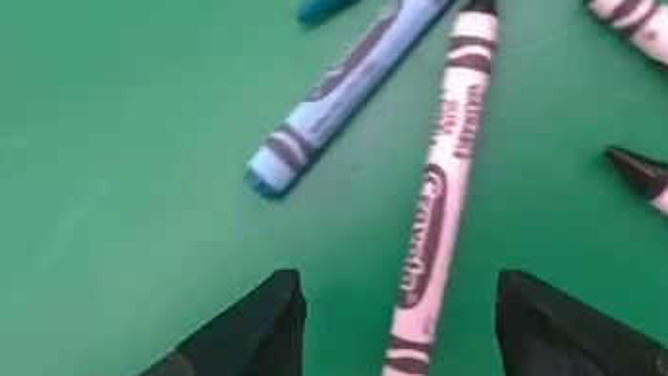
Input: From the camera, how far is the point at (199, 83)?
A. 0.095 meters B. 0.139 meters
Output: B
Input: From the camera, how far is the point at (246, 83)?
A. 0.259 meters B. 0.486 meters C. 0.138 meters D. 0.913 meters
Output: C
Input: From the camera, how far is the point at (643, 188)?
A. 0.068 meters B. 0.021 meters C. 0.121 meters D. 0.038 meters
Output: C
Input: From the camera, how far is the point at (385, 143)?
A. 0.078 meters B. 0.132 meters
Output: B
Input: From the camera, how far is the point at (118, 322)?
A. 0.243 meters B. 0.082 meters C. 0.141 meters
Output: C
